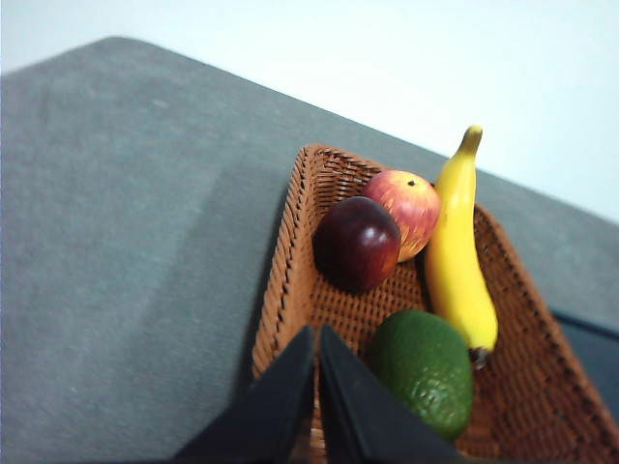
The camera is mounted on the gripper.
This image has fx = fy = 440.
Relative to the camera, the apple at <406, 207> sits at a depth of 34.1 centimetres.
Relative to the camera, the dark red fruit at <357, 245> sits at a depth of 29.7 centimetres.
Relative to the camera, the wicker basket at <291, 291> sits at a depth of 22.1 centimetres.
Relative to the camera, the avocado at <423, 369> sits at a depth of 21.9 centimetres.
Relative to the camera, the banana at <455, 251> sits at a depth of 34.7 centimetres.
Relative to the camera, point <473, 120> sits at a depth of 68.8 centimetres.
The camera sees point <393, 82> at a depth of 66.1 centimetres.
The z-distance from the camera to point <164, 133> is 43.6 centimetres.
